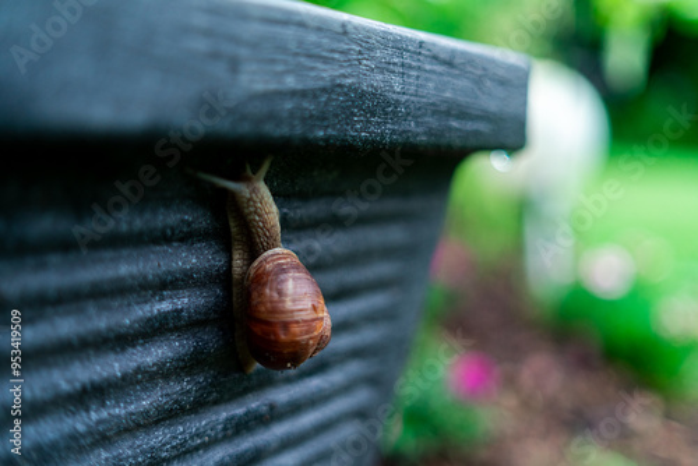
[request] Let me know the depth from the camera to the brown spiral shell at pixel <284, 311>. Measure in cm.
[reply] 26.1
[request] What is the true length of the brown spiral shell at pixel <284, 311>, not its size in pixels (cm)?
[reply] 3.7
